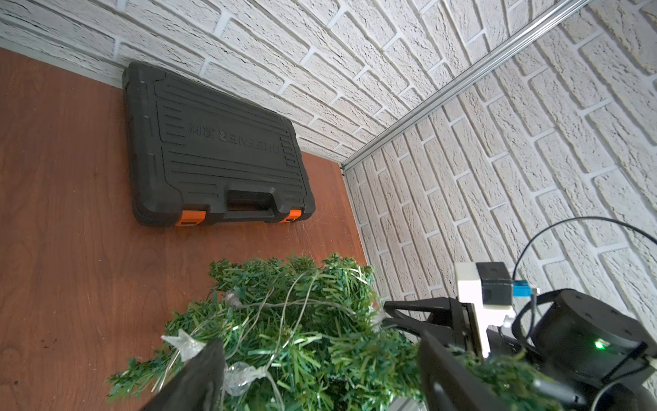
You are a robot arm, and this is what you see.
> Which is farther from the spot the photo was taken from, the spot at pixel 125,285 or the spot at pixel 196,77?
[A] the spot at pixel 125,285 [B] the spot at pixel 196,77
B
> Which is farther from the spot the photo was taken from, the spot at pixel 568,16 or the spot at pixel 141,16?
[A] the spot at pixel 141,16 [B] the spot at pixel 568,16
B
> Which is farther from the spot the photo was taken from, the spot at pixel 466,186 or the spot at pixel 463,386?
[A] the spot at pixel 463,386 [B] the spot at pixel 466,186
B
